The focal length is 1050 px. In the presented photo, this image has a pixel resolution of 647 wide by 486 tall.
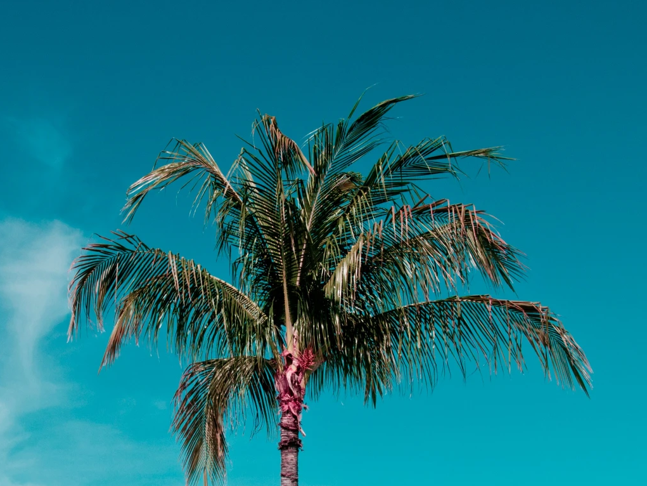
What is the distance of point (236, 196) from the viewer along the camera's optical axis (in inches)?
503

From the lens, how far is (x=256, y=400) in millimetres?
13065

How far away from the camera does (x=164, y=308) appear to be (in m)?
13.0

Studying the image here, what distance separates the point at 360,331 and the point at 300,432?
5.27 feet

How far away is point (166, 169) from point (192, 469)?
3831 millimetres

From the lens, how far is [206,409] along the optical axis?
1321 centimetres

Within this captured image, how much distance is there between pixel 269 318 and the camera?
12.7m

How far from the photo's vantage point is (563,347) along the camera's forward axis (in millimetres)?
12522

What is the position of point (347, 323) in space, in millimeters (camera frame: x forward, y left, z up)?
(12998, -292, -999)

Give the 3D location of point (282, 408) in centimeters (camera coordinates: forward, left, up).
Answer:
(1215, 48, -194)

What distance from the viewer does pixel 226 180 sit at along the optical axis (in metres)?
12.8

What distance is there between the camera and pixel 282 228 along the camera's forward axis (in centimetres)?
1255

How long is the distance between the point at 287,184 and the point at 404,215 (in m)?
1.46

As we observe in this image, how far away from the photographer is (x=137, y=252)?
42.1ft

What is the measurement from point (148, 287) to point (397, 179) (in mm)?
3322

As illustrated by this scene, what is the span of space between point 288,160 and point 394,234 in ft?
5.17

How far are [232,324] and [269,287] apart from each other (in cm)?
64

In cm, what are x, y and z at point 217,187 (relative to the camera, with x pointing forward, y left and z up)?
(1284, 130, 67)
